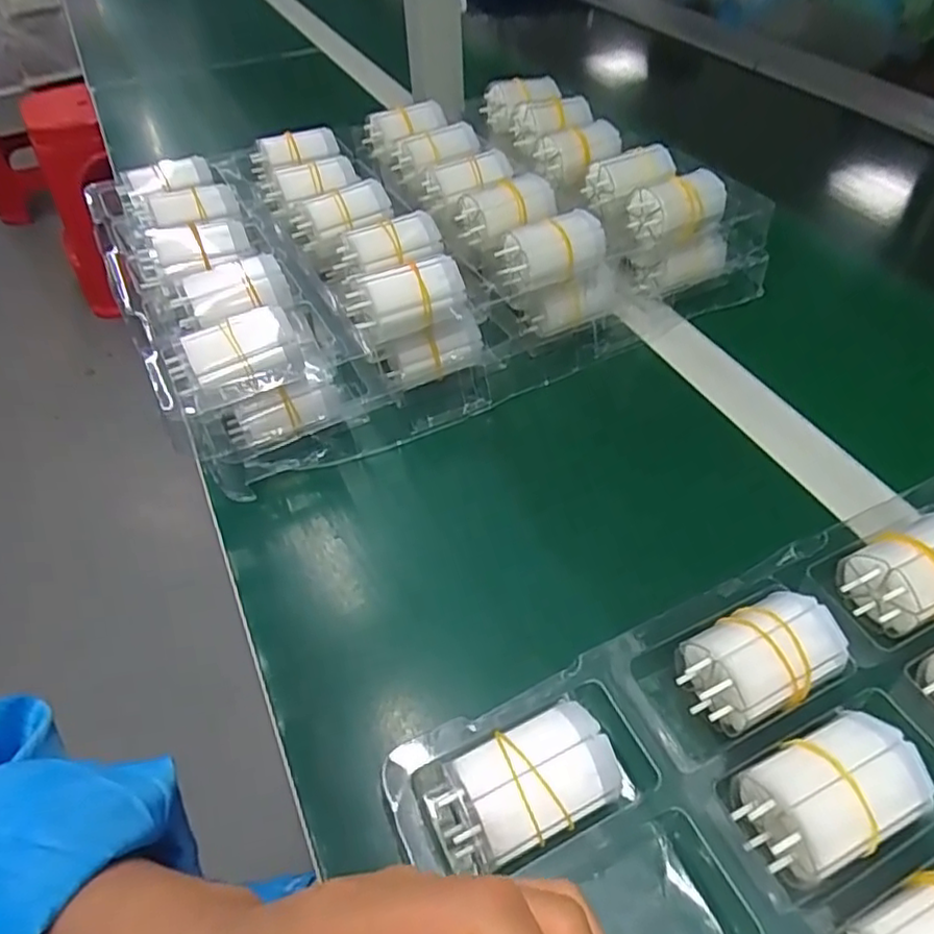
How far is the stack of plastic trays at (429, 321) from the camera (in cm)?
46.9
